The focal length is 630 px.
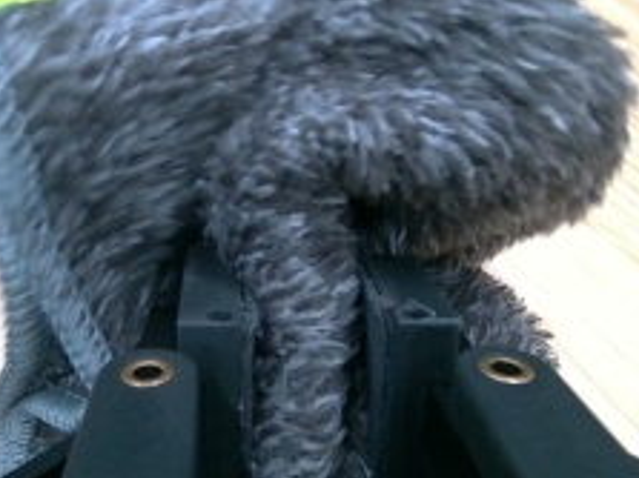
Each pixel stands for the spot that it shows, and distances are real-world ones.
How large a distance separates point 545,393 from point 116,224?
0.059 meters

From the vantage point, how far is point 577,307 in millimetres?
202

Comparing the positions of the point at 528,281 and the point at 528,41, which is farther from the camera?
the point at 528,281

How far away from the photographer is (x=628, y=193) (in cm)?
23.1

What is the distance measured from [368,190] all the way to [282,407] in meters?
0.031

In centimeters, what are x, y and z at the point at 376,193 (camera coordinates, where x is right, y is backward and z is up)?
(0.8, -8.8, 0.6)

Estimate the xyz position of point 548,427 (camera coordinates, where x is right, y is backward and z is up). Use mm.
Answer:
(22, -64, -18)

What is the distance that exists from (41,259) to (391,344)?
1.97 inches

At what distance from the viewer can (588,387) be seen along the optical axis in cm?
18.7

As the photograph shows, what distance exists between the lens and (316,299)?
84 mm

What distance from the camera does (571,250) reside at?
214 mm

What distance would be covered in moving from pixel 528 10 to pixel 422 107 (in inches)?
0.80

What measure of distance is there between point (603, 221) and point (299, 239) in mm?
169

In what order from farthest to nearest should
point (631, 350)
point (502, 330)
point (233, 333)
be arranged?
1. point (631, 350)
2. point (502, 330)
3. point (233, 333)

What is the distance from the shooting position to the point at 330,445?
84 millimetres

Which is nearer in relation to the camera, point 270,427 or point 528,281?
point 270,427

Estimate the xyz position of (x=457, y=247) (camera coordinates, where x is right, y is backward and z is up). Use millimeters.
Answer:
(21, -100, -1)

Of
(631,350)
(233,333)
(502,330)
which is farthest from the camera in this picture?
(631,350)

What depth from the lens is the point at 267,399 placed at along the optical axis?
0.273ft

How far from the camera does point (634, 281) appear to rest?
209 millimetres

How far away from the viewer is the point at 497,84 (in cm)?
8.7

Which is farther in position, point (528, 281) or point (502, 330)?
point (528, 281)
